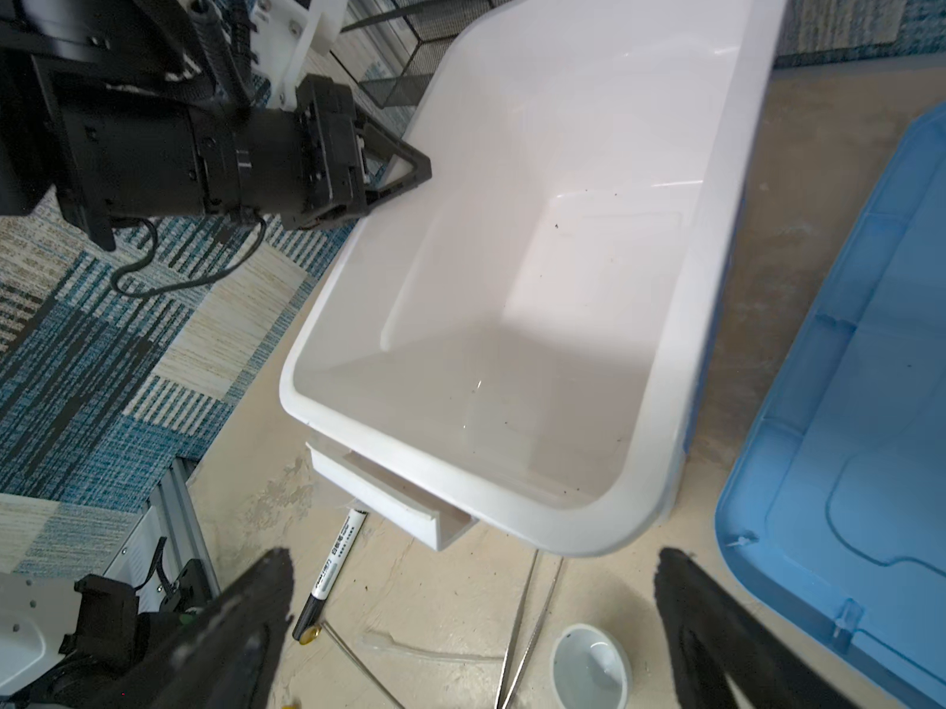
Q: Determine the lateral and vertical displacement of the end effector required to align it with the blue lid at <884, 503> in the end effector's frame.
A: right 21.7 centimeters and down 7.4 centimeters
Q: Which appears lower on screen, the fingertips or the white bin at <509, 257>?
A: the fingertips
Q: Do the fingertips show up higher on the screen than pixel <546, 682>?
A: yes
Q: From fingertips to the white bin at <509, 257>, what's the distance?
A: 31.4 centimeters
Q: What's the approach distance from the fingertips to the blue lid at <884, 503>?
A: 8.9 centimeters
